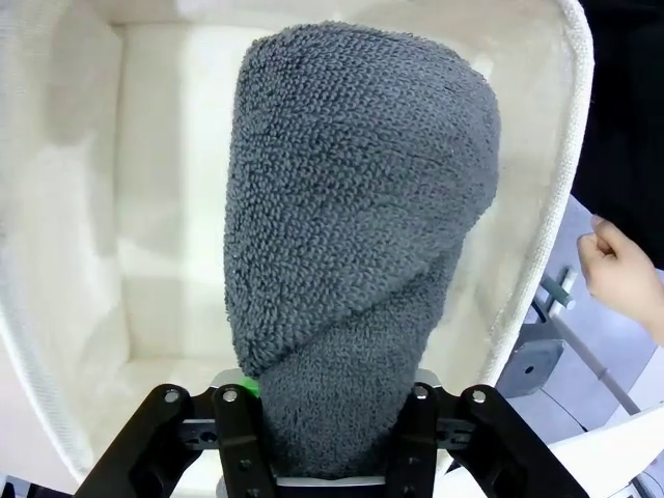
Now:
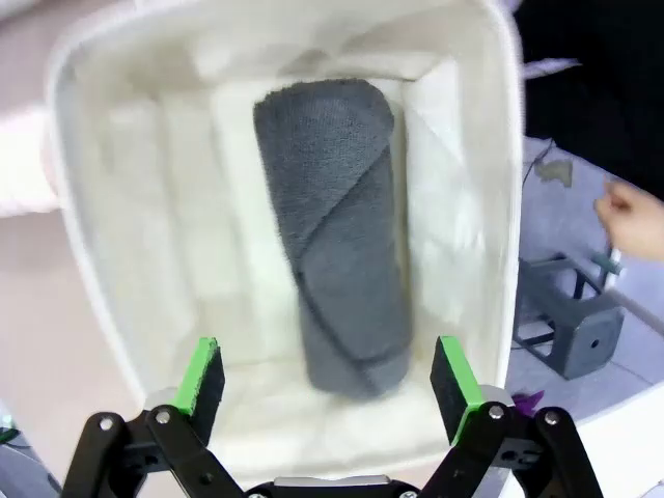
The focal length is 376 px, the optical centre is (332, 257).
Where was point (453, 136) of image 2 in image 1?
hidden
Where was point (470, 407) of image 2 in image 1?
on the gripper
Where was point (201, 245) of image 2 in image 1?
[136, 214]
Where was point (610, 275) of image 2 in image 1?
[556, 304]
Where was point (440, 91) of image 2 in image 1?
hidden
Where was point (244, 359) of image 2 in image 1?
[167, 350]
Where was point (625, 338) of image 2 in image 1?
[558, 368]
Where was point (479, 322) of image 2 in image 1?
[444, 370]
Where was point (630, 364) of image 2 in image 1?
[558, 394]
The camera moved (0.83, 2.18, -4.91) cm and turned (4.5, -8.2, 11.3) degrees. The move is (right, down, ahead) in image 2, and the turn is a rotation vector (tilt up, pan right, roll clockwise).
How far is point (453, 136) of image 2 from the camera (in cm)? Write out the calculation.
In image 1: hidden, so can't triangulate
Depth by eye ~ 23.0 cm
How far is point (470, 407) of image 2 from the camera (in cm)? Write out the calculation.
In image 1: it moves with the camera, so can't triangulate
Depth by eye ~ 9.7 cm
